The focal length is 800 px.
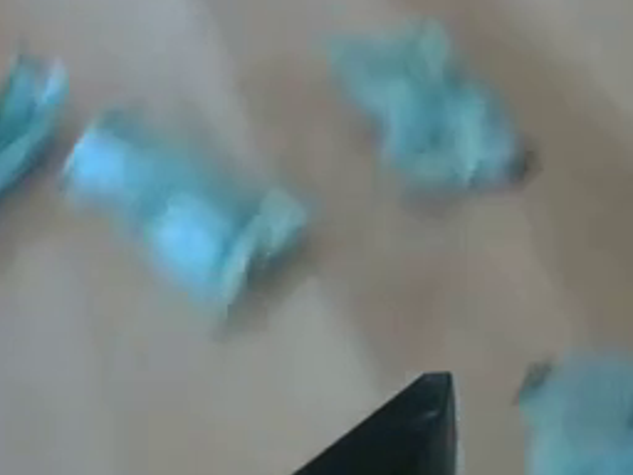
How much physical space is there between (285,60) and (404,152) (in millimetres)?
47

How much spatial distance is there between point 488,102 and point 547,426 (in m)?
0.079

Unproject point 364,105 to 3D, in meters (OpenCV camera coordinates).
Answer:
(0.012, -0.030, 0.186)

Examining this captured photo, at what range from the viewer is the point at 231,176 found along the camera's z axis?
185mm

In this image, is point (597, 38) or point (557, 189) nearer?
point (557, 189)

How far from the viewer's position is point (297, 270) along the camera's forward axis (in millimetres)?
172

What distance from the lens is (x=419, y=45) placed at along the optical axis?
0.637ft

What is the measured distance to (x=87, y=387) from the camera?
16.8cm

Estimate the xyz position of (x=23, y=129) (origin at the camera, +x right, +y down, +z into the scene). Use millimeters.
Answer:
(-63, -24, 199)

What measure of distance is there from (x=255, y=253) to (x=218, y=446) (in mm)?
39

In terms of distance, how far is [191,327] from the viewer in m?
0.170

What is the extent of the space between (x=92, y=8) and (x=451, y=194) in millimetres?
115

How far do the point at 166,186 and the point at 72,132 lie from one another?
0.041 meters

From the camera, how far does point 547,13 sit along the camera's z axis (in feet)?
0.651

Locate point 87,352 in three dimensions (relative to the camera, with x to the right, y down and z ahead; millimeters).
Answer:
(-44, 23, 173)

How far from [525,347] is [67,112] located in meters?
0.126

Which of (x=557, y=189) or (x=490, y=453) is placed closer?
(x=490, y=453)

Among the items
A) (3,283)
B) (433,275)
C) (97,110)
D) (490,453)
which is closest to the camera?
(490,453)

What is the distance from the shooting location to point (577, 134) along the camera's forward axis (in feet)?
0.575

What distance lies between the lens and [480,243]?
0.166m

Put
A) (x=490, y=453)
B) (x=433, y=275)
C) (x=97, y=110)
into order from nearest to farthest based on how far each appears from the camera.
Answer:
(x=490, y=453) → (x=433, y=275) → (x=97, y=110)

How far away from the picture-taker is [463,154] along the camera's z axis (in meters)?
0.173
